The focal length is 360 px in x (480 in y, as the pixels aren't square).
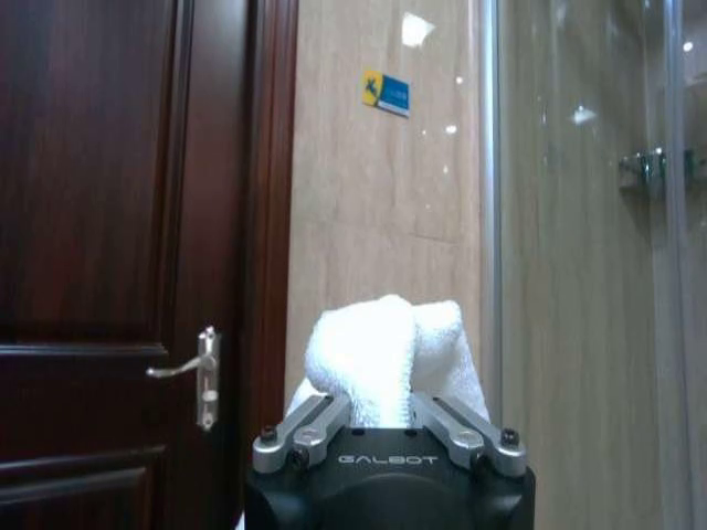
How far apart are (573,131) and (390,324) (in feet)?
3.886

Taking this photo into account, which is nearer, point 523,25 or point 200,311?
point 200,311

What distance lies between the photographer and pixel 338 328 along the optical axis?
191mm

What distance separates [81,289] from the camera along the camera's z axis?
60.3 centimetres

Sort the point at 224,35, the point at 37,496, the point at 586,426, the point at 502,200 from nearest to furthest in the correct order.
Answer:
the point at 37,496, the point at 224,35, the point at 502,200, the point at 586,426

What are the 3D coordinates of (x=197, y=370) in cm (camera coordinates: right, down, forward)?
(-30.5, 14.1, 66.5)

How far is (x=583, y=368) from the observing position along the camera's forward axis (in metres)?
1.070

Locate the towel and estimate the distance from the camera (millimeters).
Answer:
[381,360], 174 millimeters

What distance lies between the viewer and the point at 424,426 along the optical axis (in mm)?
147

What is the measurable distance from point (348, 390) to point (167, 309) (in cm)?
60.3

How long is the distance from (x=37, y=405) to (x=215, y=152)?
431mm

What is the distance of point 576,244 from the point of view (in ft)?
3.586

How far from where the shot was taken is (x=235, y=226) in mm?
717

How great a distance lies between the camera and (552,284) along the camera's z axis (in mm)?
1077

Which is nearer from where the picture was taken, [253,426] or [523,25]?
[253,426]

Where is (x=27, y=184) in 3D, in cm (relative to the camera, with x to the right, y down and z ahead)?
(-54.3, -10.2, 57.9)

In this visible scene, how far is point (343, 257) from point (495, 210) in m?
0.420

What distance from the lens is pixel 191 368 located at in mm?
636
